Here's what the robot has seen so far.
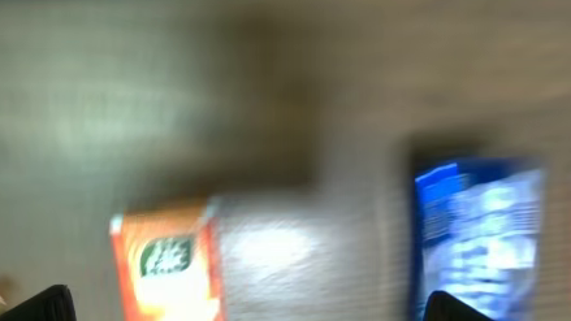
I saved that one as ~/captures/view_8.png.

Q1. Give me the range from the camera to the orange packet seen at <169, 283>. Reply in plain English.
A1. Close to 16.6 centimetres.

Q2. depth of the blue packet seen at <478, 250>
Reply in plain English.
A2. Somewhere near 16.4 centimetres.

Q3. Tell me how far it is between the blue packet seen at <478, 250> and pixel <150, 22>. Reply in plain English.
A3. Around 14.8 centimetres, point to point.

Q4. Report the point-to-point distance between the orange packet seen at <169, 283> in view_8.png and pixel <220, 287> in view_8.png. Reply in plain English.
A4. It's about 2.1 centimetres.

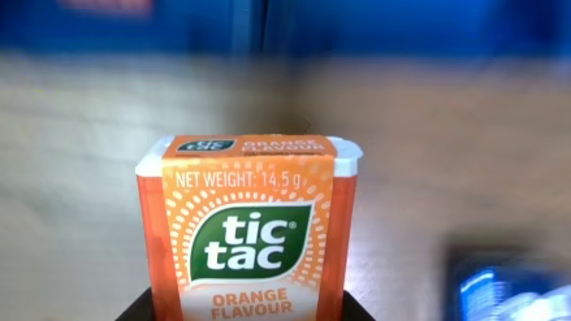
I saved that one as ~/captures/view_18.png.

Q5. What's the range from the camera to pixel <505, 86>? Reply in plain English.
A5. It's roughly 18.1 centimetres from the lens.

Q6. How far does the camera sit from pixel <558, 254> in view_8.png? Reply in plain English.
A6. 20.3 centimetres from the camera.

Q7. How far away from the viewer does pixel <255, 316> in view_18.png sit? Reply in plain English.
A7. 7.5 centimetres, roughly.

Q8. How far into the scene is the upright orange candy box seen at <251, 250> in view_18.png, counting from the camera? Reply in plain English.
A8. That's 7.2 centimetres.

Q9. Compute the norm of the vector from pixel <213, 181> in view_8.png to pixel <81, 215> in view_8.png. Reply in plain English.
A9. About 5.4 centimetres, straight-line.

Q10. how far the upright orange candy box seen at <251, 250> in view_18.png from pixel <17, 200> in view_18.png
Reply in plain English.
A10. 13.5 centimetres or so.

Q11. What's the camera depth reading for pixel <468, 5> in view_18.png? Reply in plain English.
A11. Maybe 17.6 centimetres.

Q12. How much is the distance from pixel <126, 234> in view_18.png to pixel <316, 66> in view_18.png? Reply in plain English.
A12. That's roughly 10.3 centimetres.

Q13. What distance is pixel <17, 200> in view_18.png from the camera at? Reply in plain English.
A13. 16.0 centimetres from the camera.

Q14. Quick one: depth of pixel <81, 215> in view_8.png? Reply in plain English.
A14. The camera is 15.7 centimetres from pixel <81, 215> in view_8.png.

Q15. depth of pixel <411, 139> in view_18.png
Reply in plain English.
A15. Roughly 17.9 centimetres from the viewpoint.

